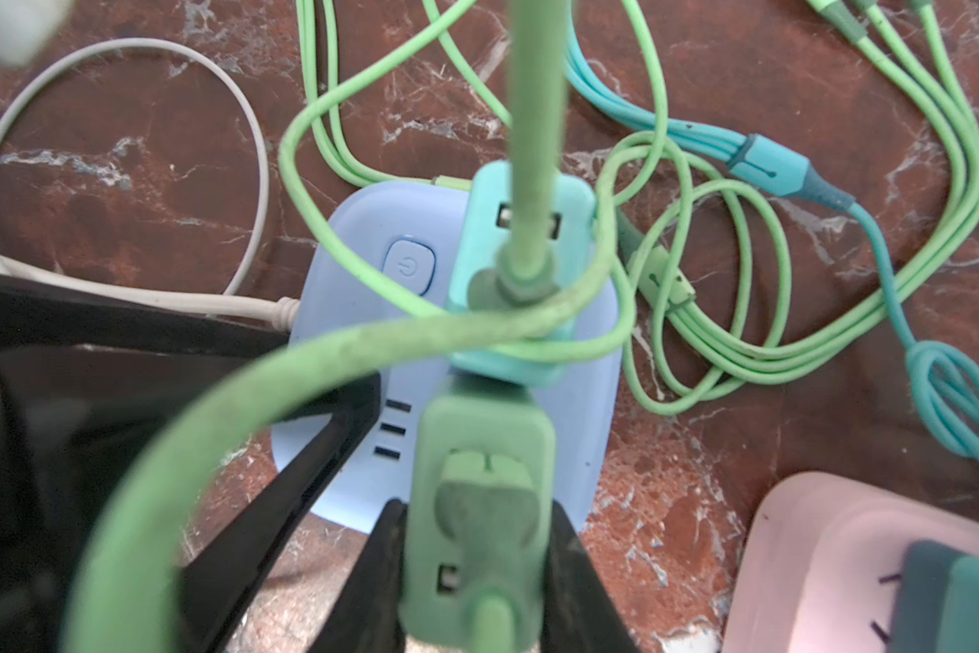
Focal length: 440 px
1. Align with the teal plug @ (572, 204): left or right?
Right, that's it.
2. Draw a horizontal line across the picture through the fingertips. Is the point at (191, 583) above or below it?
The point at (191, 583) appears below the fingertips in the picture.
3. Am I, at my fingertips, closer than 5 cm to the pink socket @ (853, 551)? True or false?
false
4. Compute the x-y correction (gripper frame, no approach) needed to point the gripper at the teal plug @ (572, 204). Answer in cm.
To line the gripper up with the teal plug @ (572, 204) in its own frame, it should move 2.2 cm to the right and 6.0 cm up.
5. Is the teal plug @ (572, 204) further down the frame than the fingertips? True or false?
False.
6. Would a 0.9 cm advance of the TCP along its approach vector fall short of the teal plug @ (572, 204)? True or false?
true
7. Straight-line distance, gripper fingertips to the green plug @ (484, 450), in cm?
Around 2.6 cm, I'd say.
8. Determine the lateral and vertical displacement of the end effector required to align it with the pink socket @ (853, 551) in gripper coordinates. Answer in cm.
Go 11.1 cm to the right and 3.3 cm down.
